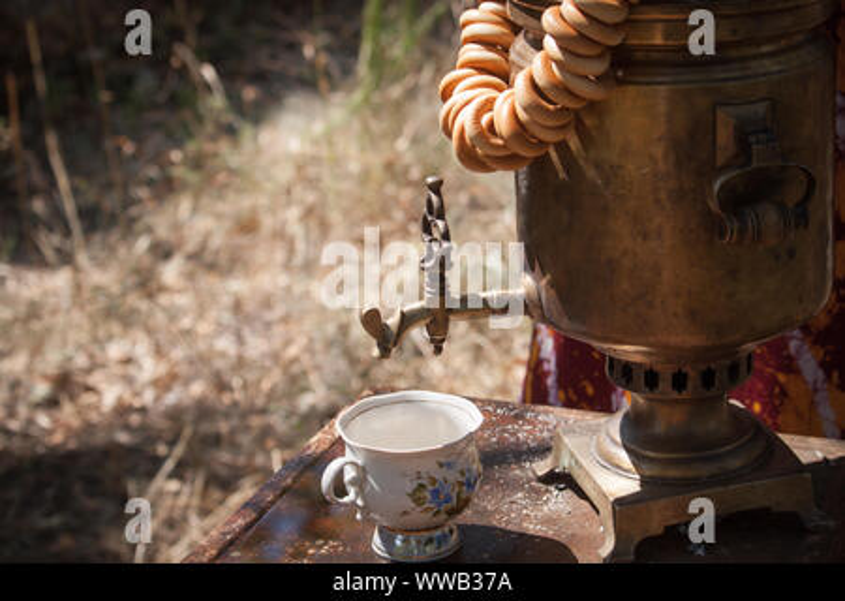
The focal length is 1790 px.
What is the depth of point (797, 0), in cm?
99.9
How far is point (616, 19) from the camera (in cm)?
97.8
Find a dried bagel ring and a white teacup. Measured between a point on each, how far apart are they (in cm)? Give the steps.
Dried bagel ring: pixel (515, 128), depth ≈ 101.5 cm
White teacup: pixel (408, 470), depth ≈ 105.5 cm
Difference across the image ≈ 20.6 cm
Depth difference = 105.5 − 101.5 = 4.0 cm
Straight-line distance = √(difference across the image² + depth difference²) = √(20.6² + 4.0²) = 21.0 cm
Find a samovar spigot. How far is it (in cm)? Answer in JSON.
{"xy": [436, 290], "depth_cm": 108.0}
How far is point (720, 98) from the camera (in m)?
0.991
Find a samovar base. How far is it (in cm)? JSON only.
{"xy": [675, 498], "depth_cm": 107.8}
